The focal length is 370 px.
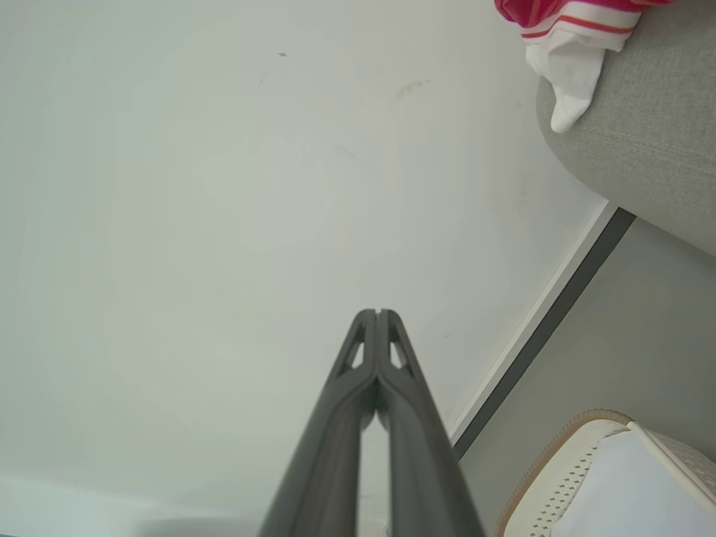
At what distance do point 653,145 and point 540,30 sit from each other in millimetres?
146

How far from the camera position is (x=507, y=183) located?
559mm

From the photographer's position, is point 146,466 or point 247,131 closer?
point 247,131

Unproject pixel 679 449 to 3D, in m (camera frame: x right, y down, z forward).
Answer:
(0.348, 0.194, 0.345)

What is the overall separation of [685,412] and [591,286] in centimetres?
26.3

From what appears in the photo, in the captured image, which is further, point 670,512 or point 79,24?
point 79,24

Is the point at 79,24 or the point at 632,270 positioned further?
the point at 632,270

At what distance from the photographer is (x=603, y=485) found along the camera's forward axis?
41.3 cm

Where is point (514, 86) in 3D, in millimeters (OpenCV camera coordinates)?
(214, -250, 500)

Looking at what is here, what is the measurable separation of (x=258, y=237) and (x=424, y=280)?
0.925 ft

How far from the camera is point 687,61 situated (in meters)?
0.191

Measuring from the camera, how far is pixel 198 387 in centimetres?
71.3

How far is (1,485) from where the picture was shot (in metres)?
0.824

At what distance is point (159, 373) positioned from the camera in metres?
0.694

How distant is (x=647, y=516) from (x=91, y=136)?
83.5cm

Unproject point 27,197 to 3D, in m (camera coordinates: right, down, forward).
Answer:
(-0.476, -0.102, 0.541)

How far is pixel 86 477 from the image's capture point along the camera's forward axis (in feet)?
2.694

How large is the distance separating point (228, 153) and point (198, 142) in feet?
0.131

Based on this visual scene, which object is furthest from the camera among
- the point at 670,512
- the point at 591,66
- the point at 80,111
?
the point at 80,111

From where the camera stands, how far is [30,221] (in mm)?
557

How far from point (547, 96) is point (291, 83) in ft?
1.024

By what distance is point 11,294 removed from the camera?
608 millimetres

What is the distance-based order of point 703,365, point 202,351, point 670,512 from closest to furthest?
point 670,512 → point 703,365 → point 202,351
